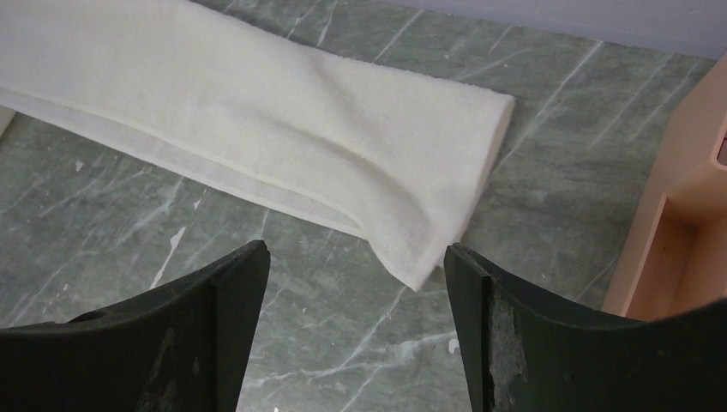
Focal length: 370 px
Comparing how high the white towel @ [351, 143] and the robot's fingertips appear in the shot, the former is higher.
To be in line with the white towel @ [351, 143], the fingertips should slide 1.0 centimetres left.
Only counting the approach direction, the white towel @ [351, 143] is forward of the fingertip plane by 16.0 centimetres.
